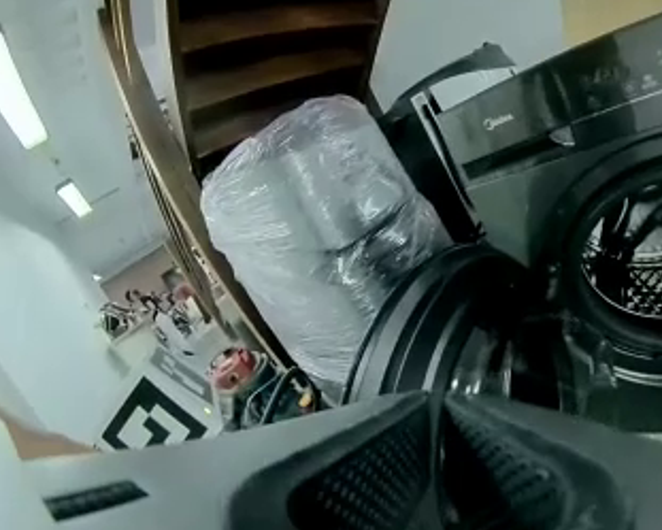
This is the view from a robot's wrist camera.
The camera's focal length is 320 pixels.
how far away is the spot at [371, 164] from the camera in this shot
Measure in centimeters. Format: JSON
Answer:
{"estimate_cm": 95.5}
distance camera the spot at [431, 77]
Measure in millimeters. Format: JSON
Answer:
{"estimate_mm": 1160}
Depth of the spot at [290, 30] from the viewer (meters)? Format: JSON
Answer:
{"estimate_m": 1.346}
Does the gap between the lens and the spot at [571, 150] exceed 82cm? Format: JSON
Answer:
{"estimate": false}
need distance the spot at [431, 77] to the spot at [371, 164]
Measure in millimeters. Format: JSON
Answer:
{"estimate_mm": 582}
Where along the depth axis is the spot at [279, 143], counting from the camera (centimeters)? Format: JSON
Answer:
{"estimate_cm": 85.3}
